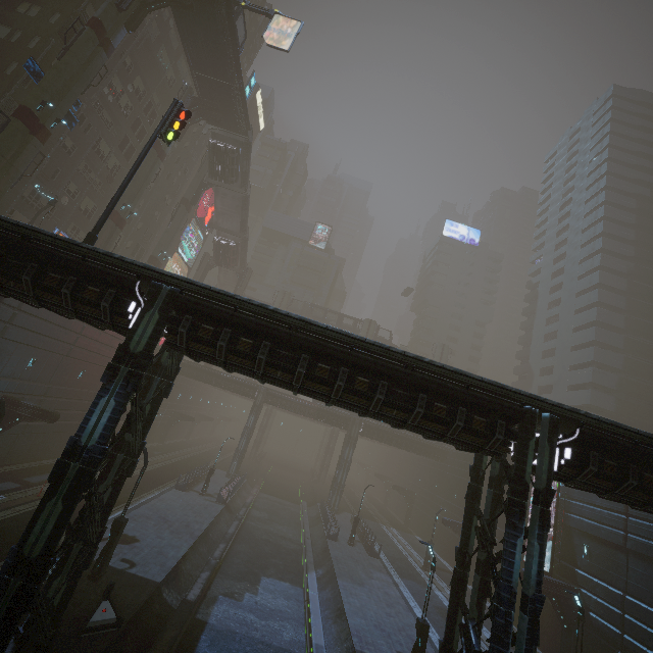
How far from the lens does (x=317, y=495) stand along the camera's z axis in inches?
1945

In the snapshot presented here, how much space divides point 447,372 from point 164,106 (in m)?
53.8

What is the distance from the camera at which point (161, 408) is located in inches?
1810

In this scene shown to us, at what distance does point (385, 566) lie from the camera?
93.7 ft

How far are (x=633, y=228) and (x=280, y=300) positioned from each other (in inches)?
2304

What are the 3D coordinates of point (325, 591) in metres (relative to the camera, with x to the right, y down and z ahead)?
(-0.03, 18.12, 22.34)

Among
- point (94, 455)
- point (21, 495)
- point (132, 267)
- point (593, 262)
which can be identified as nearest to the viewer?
point (94, 455)

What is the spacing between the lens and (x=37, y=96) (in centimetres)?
2138

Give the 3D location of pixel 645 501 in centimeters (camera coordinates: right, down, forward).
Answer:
(1063, 583, 1088)

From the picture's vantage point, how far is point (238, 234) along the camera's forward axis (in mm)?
49406

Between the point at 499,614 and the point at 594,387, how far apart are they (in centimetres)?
4645

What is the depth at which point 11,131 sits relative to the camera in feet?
67.4

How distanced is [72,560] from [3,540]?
7.93 meters

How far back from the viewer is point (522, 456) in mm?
10805

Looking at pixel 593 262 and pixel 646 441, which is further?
pixel 593 262

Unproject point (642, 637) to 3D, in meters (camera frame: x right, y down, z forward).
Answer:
(16.56, 16.30, 17.12)

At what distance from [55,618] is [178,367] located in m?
8.67

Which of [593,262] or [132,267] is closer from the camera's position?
[132,267]

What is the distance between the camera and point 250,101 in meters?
64.7

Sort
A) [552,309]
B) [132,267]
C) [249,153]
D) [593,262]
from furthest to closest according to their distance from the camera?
1. [552,309]
2. [593,262]
3. [249,153]
4. [132,267]

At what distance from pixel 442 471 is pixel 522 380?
24.7 meters

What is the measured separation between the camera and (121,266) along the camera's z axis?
11.1 m

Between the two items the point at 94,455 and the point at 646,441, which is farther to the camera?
the point at 646,441
